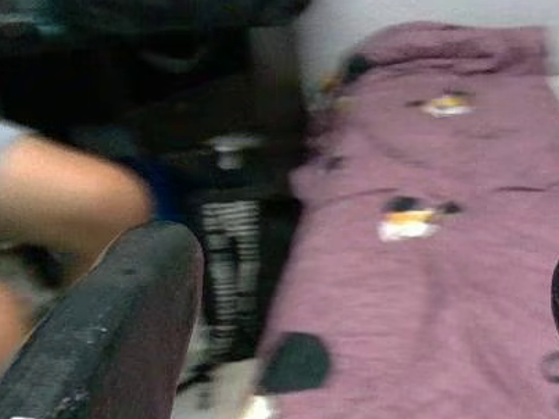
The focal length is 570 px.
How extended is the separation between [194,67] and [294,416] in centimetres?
74.7

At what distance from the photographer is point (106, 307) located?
70 mm

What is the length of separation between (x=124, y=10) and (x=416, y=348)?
2.619 feet

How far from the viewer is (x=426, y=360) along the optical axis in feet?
1.86

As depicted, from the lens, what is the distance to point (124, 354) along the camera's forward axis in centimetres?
6.8

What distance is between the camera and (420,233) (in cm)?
77.1

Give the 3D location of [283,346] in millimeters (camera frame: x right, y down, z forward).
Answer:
(5, 156, 645)

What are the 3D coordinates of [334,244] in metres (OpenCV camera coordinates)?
(0.078, 0.050, 0.791)

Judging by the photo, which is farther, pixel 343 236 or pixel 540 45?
pixel 540 45

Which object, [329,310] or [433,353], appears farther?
[329,310]

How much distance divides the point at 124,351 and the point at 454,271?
66.0 centimetres

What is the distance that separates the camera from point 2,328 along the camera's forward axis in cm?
58.0

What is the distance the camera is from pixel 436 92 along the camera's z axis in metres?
1.20

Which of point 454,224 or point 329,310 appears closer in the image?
point 329,310

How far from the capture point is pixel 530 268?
655 millimetres

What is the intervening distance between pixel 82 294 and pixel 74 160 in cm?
77.1

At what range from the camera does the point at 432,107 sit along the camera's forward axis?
114.3 cm
